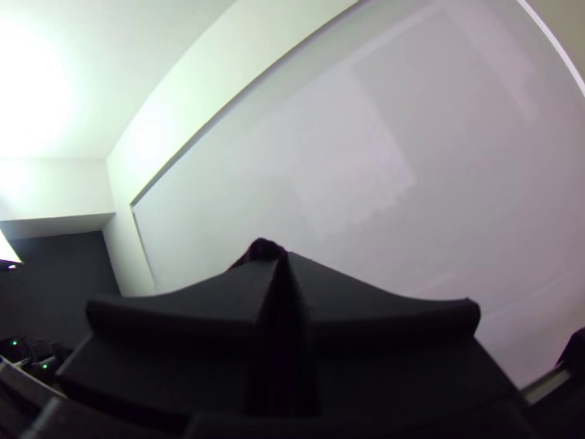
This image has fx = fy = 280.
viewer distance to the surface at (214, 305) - 5.1 centimeters
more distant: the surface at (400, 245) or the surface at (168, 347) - the surface at (400, 245)
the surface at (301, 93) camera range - 77.3 centimeters
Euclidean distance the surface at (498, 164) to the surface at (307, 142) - 53.6 centimeters
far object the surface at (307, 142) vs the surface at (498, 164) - the surface at (307, 142)
